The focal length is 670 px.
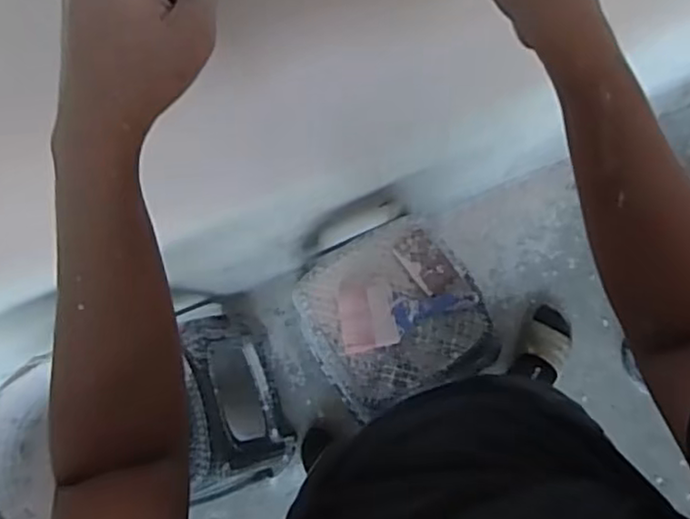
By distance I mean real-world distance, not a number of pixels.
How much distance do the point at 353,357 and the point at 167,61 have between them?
2.736 feet

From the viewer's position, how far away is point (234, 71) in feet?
3.519

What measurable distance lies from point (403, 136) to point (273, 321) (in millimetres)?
687

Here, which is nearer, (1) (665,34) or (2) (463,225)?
(1) (665,34)

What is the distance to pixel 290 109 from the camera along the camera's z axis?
112.4cm

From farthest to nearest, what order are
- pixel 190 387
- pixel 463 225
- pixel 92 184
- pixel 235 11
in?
pixel 463 225 > pixel 190 387 > pixel 235 11 > pixel 92 184

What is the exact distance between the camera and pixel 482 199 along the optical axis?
1612 mm

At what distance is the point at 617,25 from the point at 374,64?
467 millimetres

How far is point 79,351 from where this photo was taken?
0.396 meters

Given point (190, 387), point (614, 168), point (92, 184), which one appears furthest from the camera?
point (190, 387)

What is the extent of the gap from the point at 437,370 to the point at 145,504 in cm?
76.4

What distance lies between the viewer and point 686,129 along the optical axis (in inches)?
63.41

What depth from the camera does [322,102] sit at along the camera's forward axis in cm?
112.1

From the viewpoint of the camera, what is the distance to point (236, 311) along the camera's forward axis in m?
1.661

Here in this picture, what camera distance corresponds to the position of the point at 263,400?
57.78 inches

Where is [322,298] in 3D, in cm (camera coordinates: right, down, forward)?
(-3.8, 6.6, 114.3)

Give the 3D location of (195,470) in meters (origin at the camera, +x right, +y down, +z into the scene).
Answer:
(-0.250, 0.351, 1.122)

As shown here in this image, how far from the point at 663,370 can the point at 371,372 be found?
703 millimetres

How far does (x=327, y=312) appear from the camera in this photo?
1.131 meters

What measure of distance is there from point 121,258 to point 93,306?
32 millimetres

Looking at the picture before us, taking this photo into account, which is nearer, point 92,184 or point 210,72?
point 92,184

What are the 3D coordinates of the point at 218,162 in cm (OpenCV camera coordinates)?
(-21.6, -16.6, 115.8)
